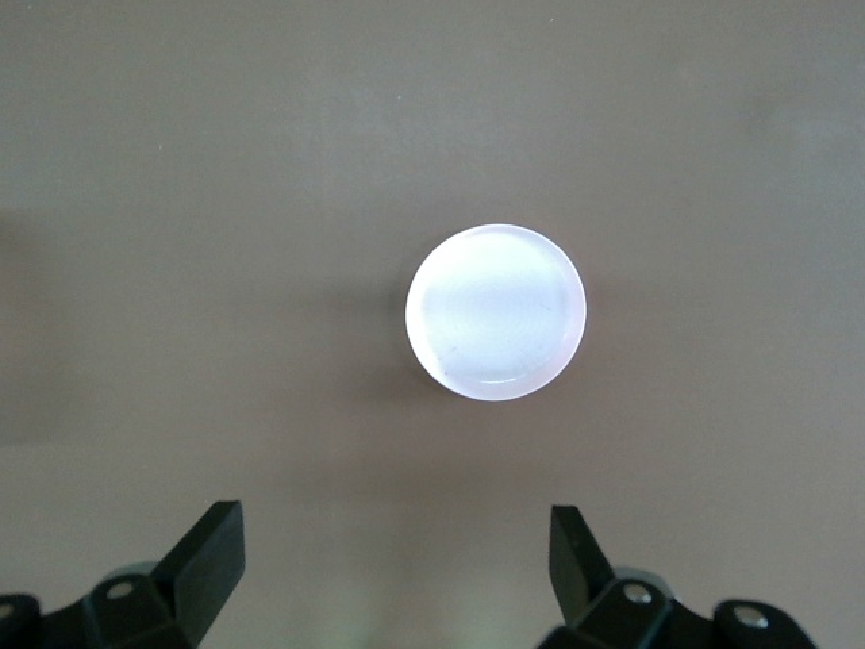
[request] From the hand camera, give the plate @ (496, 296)'s vertical offset from the gripper centerline. Use cm. Round it. Leave out the unit. Positive means down.
[reply] -5
[request] Based on this wrist cam shot, is the plate left of where the TCP is now?
[reply] no
[request] How far in the gripper's pointing direction does the plate lie beyond the fingertips (cm)? Round it. Leave out the unit.
[reply] 39
